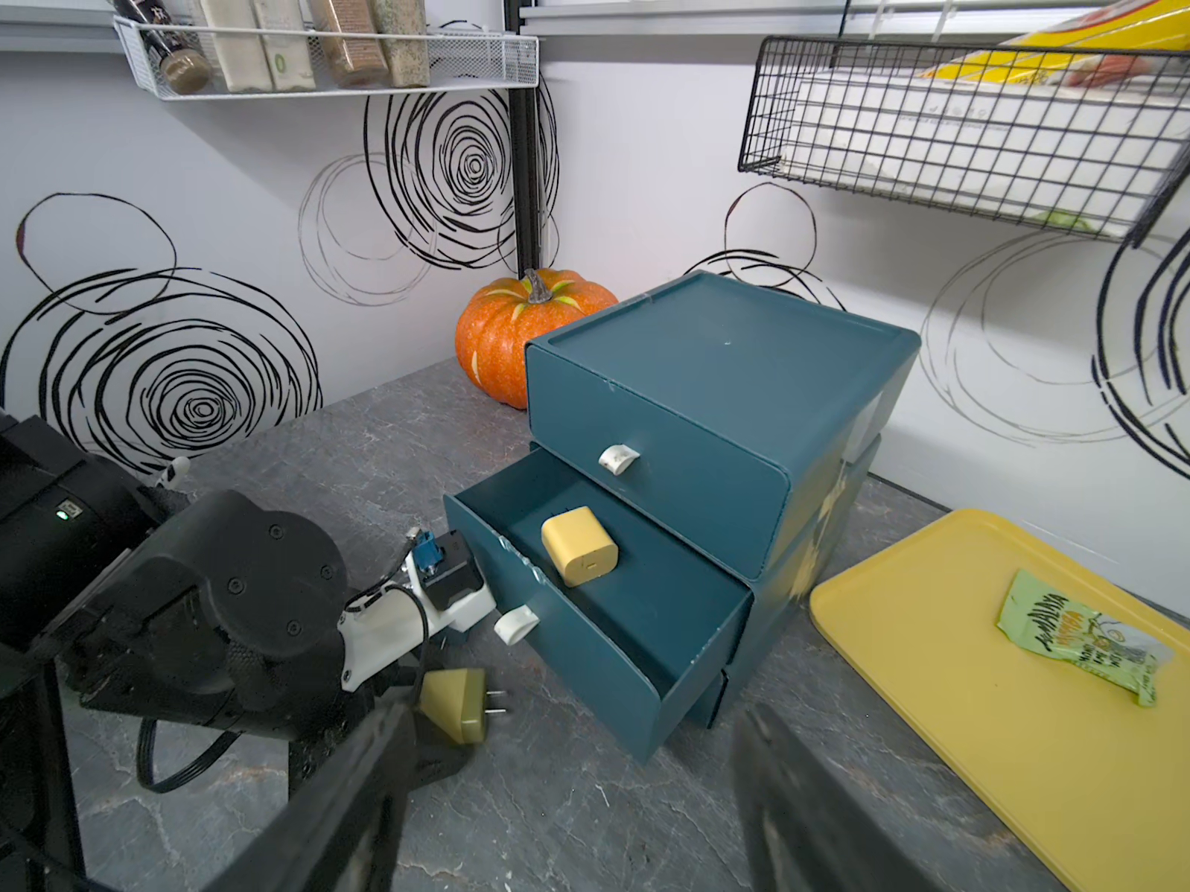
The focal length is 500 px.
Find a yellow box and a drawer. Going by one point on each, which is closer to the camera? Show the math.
Yellow box: at (578, 544), depth ≈ 33.7 cm
Drawer: at (742, 383), depth ≈ 29.5 cm
Depths: 29.5 < 33.7
Closer to the camera: drawer
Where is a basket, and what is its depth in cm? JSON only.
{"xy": [1040, 138], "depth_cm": 29.9}
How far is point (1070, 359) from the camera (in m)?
0.46
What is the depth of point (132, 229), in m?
0.54
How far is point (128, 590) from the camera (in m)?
0.20
